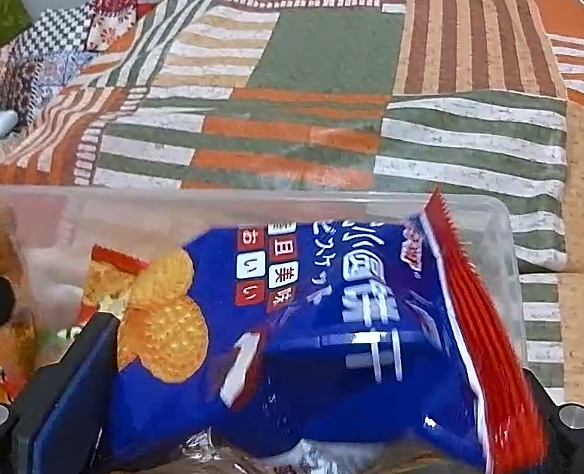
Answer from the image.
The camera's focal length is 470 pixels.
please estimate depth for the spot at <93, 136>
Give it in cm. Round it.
32 cm
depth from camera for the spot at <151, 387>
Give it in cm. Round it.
9 cm
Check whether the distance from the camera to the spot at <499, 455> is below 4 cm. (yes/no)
no
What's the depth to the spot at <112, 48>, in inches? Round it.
19 in
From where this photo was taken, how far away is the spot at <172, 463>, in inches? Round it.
3 in
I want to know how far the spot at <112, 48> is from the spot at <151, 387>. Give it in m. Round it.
0.49 m
